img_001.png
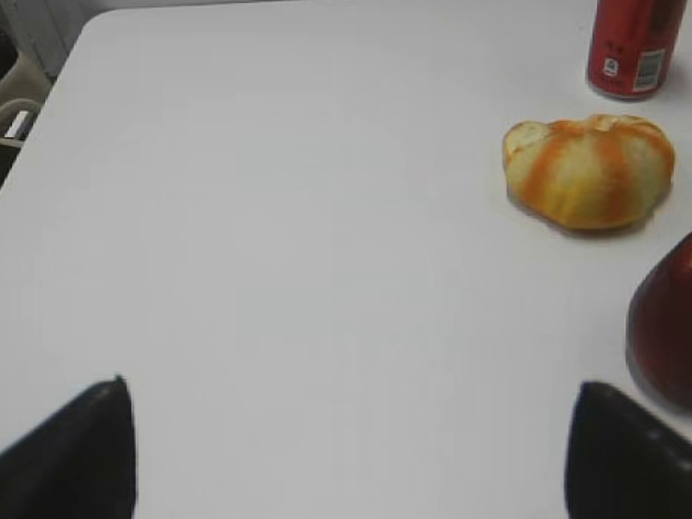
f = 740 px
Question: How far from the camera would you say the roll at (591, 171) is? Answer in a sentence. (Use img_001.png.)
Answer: Its depth is about 0.426 m.

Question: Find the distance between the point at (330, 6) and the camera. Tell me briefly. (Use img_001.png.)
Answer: Roughly 0.643 m from the viewpoint.

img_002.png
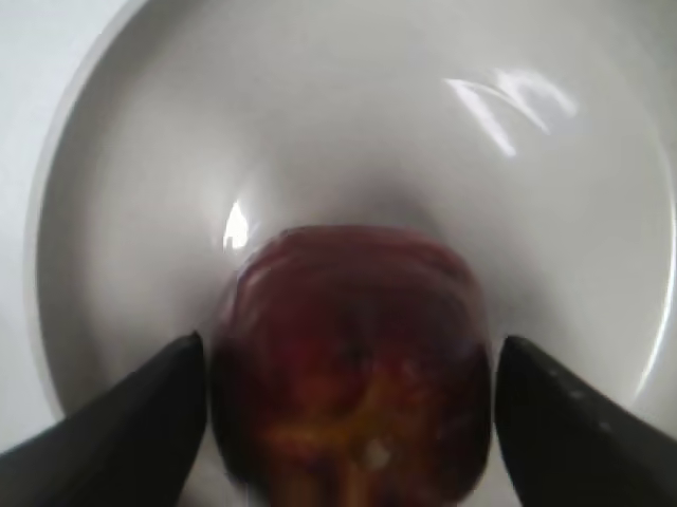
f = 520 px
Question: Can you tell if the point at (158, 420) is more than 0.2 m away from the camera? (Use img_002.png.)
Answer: nope

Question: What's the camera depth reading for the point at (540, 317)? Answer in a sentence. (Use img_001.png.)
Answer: I'd say 0.413 m.

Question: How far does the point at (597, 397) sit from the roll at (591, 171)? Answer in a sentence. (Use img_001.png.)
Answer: It's about 0.338 m.

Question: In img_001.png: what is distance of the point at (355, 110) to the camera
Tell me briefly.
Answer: Close to 0.546 m.

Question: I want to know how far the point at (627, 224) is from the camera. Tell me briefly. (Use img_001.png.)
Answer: About 0.444 m from the camera.

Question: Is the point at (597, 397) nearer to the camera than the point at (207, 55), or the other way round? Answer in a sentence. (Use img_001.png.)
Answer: Pretty sure it's the point at (597, 397).

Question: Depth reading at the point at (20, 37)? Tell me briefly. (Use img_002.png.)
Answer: 0.145 m, roughly.

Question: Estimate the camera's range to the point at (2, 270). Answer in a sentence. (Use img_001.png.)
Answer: The depth is 0.467 m.

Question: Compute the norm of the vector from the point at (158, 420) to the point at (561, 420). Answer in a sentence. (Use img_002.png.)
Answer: It comes to 0.070 m.

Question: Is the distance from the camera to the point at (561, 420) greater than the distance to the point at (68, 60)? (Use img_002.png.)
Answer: nope

